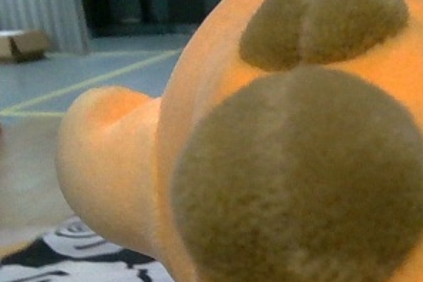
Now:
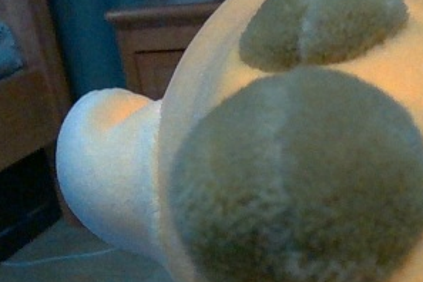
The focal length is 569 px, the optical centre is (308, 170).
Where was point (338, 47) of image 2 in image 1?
moved
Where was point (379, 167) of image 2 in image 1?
moved
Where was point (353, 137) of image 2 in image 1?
moved
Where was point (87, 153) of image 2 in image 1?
moved
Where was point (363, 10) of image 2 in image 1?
moved
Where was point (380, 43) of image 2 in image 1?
moved
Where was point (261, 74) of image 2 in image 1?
moved
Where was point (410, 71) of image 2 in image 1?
moved
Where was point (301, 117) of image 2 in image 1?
moved
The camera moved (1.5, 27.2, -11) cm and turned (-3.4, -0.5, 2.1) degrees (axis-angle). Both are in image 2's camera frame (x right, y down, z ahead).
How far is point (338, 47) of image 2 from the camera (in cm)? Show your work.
Same point in image 1: it moved, so can't triangulate
Depth by eye ≈ 7.1 cm
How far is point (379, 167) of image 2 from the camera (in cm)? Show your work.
Same point in image 1: it moved, so can't triangulate
Depth by eye ≈ 6.0 cm
